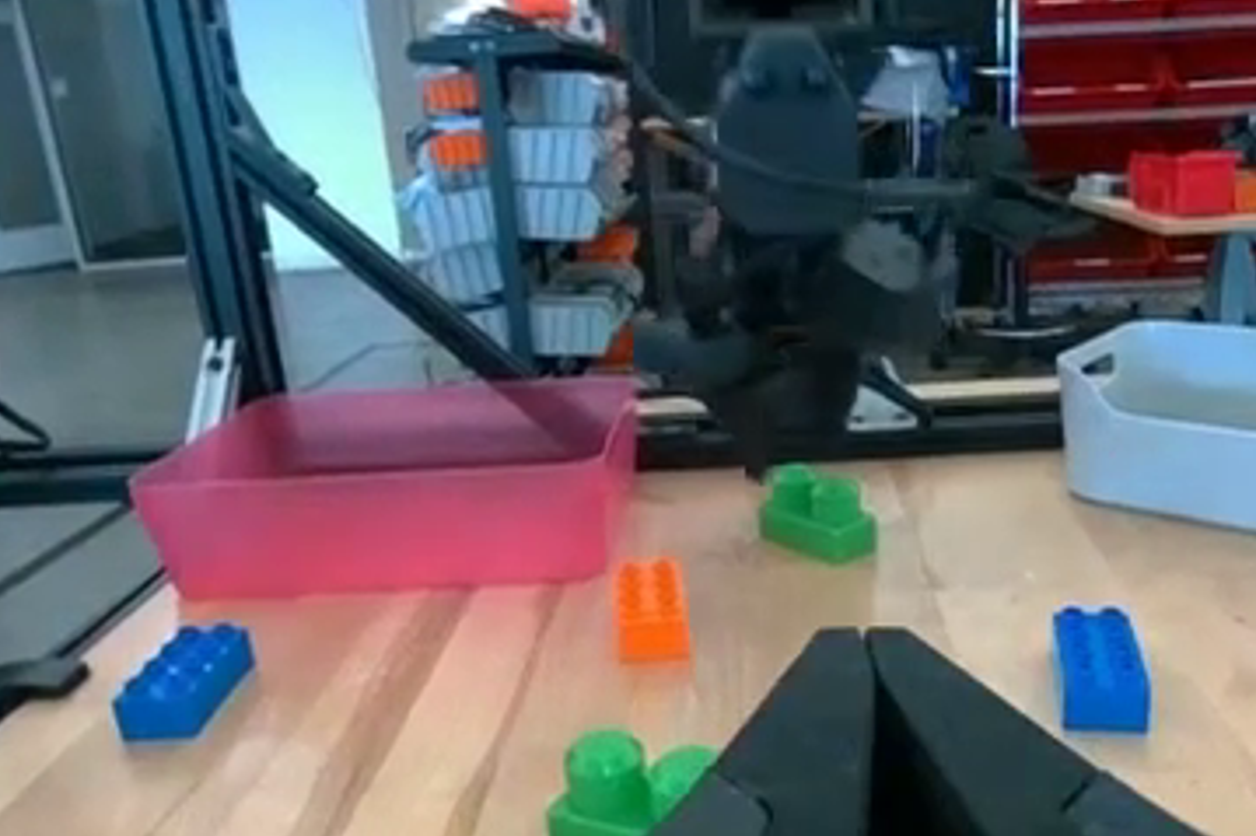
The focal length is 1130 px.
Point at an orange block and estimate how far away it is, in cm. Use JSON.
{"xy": [648, 582], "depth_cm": 53.3}
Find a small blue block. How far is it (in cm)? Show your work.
Position in the image: (1100, 648)
Edges: (1058, 671), (1145, 671)
Apparent size = 1145 − 1058 = 87 px
True size ≈ 3.3 cm
Distance = focal length × true size / apparent size = 1130 × 3.3 / 87 = 42.9 cm
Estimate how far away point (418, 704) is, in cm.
47.9
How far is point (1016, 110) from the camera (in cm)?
380.4
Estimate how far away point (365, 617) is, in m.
0.563
